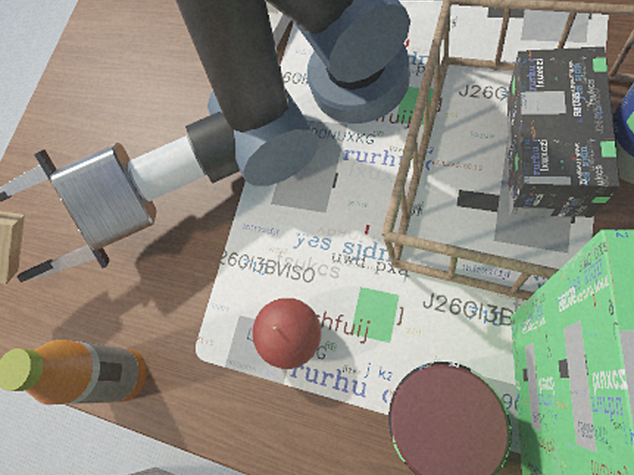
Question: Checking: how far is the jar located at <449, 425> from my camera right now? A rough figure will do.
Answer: 327 millimetres.

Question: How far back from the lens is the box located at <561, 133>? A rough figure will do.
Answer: 398 millimetres.

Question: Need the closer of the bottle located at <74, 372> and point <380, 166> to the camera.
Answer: The bottle located at <74, 372>.

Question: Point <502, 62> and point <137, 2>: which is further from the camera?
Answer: Point <137, 2>.

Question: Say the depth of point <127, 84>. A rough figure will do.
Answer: 612 millimetres.

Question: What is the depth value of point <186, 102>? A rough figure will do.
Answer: 583 millimetres.

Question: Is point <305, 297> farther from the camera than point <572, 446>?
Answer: Yep.

